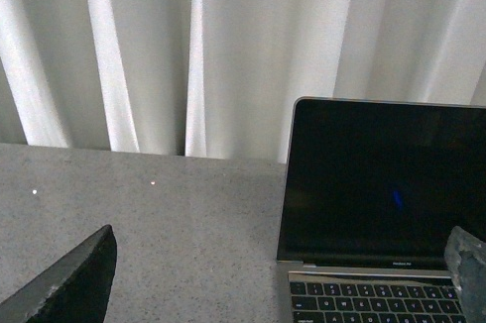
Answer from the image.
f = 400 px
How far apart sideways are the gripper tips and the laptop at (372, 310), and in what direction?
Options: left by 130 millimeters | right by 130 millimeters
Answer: right by 130 millimeters
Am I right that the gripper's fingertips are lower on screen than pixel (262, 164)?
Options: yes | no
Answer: yes
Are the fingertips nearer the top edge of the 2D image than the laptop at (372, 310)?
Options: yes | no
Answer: yes
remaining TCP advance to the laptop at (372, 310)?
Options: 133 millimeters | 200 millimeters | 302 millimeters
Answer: 200 millimeters
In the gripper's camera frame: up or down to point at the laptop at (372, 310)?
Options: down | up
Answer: down
